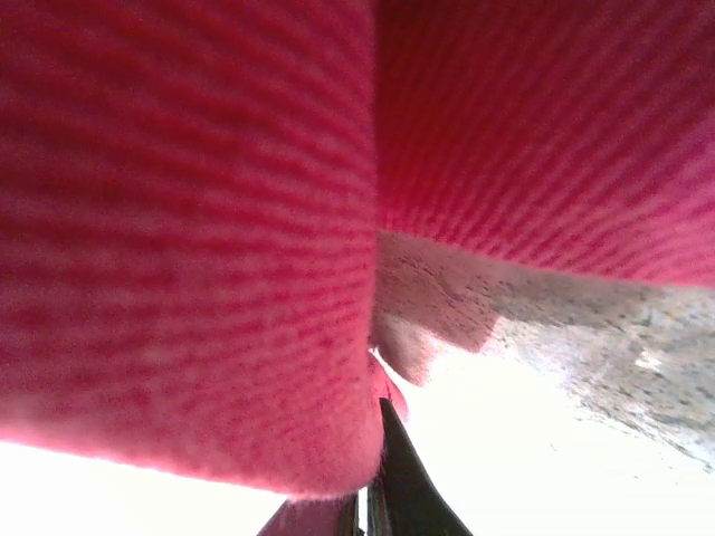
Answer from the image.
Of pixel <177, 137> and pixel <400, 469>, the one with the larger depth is pixel <400, 469>.
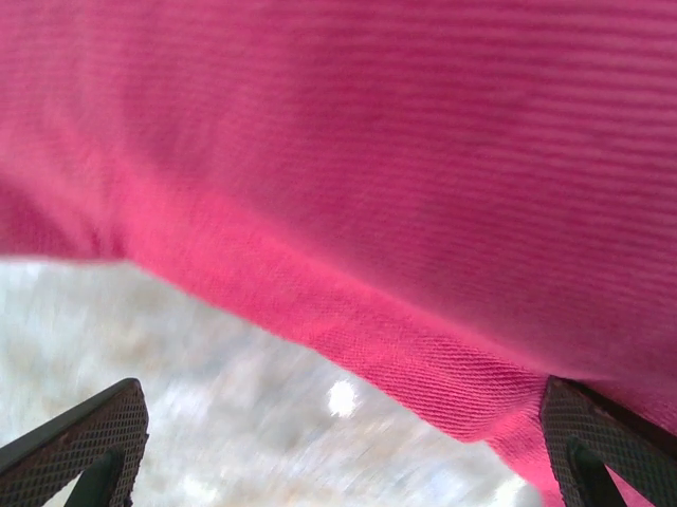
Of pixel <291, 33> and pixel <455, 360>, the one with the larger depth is pixel <455, 360>.
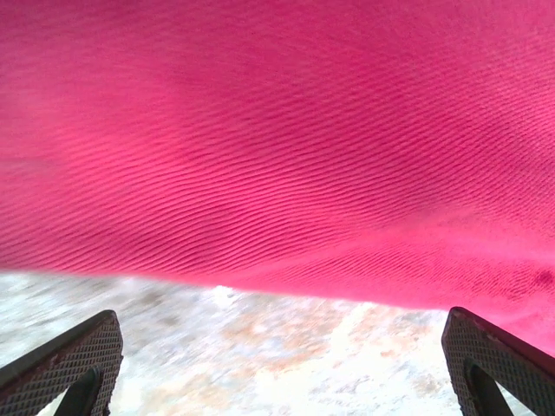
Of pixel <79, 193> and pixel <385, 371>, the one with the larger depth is pixel <385, 371>.
